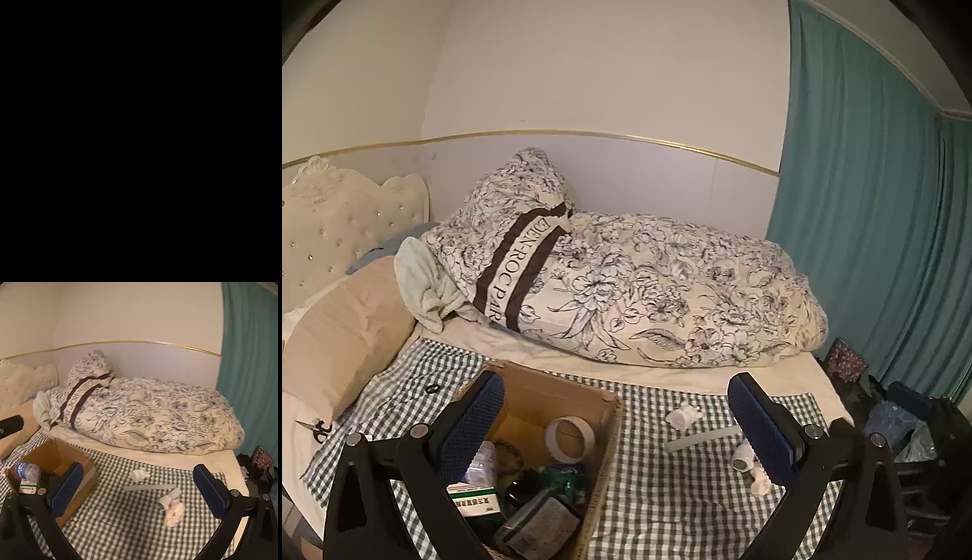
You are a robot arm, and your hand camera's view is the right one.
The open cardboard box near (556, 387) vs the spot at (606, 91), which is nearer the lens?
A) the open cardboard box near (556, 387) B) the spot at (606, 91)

A

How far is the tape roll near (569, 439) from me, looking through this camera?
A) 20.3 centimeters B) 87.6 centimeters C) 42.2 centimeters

C

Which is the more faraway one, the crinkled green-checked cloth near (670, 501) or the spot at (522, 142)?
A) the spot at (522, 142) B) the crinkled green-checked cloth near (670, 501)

A

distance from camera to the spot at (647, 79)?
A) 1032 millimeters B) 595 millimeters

A

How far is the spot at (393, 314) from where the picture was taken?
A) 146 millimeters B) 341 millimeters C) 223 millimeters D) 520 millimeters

D

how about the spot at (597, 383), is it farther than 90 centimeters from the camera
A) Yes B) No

B

